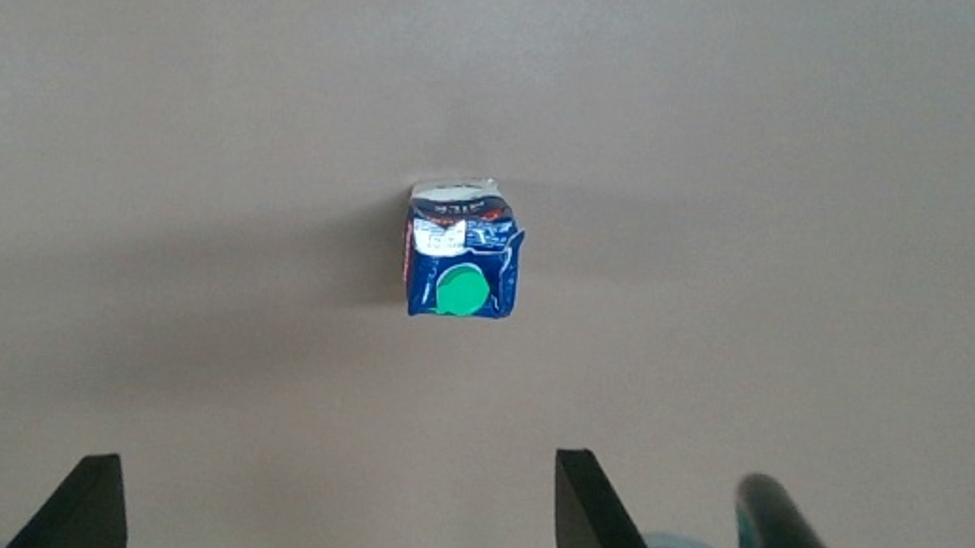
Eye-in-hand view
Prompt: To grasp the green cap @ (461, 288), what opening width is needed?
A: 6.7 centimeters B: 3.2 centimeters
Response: B

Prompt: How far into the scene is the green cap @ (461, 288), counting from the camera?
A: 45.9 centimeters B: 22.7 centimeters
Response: A

